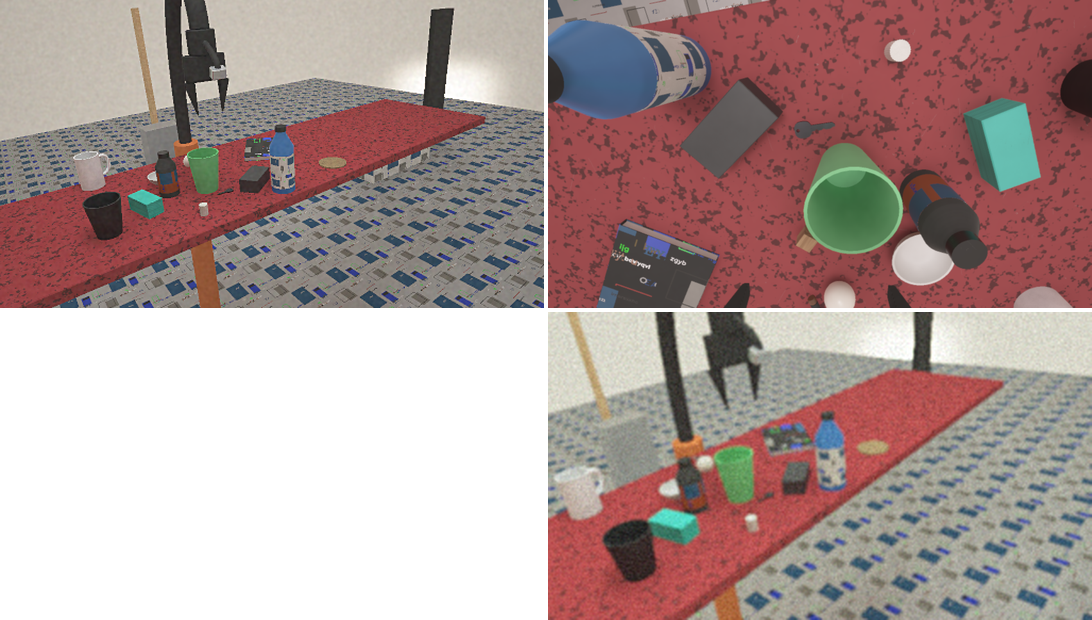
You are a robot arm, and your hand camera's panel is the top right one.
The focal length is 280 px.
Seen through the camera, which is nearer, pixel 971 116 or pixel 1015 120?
pixel 1015 120

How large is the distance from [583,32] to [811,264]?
0.346m

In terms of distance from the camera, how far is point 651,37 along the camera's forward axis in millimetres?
220

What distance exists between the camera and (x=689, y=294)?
39.7 cm

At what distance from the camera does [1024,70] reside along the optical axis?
30.7 cm

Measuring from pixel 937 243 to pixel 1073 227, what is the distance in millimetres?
249

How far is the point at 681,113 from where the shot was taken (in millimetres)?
327

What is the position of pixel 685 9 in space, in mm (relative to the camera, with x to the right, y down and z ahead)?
(-488, -522, 1019)

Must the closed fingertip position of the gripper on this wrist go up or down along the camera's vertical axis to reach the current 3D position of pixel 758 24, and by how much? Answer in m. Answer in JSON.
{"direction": "up", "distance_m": 0.198}

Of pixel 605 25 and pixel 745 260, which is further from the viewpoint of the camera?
pixel 745 260

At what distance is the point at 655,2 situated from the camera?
101.2 centimetres

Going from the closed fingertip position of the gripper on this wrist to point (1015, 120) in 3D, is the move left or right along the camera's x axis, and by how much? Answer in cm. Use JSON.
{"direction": "right", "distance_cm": 19.6}

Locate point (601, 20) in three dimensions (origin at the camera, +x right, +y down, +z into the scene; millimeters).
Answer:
(-803, -488, 1034)

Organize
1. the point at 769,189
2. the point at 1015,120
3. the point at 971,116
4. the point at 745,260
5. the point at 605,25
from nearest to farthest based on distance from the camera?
1. the point at 605,25
2. the point at 1015,120
3. the point at 971,116
4. the point at 769,189
5. the point at 745,260

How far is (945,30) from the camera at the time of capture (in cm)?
29.5

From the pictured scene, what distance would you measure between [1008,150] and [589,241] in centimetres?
53.5

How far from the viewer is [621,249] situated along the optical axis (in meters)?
0.373

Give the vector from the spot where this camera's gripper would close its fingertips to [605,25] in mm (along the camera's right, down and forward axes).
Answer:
(-141, -147, 58)

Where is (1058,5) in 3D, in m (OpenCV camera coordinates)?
(0.243, -0.151, 0.286)

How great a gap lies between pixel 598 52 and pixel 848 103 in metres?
0.224

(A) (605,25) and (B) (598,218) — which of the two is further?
(B) (598,218)

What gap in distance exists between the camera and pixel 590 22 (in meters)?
0.180

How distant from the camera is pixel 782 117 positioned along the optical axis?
32.7 cm

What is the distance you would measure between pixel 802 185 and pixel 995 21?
0.277 meters

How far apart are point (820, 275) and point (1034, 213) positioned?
0.293 meters

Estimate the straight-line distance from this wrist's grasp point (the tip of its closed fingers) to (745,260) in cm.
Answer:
29.7

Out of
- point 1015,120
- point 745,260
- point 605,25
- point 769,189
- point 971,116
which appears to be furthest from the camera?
point 745,260
